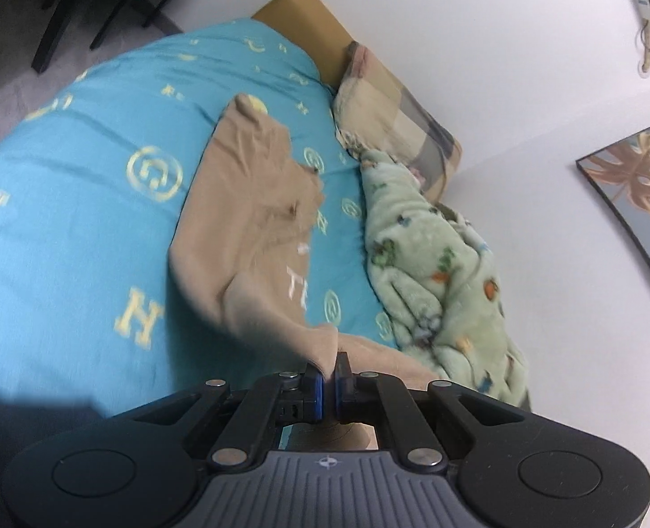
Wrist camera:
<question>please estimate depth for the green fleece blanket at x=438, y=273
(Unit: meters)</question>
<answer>roughly 0.75 meters</answer>
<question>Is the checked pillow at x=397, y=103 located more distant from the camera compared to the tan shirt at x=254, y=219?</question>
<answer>yes</answer>
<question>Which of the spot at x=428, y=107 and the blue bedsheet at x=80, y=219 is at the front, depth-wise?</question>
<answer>the blue bedsheet at x=80, y=219</answer>
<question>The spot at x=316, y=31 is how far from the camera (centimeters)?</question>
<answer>roughly 98 centimeters</answer>
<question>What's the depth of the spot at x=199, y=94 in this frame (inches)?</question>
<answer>roughly 20 inches</answer>
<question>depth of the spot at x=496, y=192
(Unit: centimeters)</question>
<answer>roughly 128 centimeters</answer>
